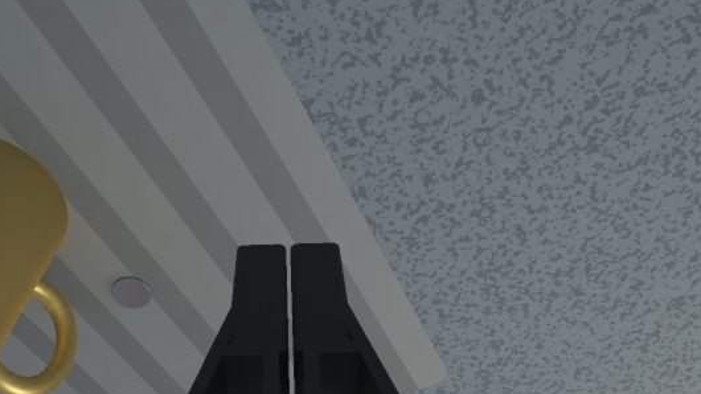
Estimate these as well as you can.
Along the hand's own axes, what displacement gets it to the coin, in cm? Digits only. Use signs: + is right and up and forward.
-9, -13, +13
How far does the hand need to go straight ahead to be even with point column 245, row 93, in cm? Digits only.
14
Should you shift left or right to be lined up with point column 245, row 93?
left
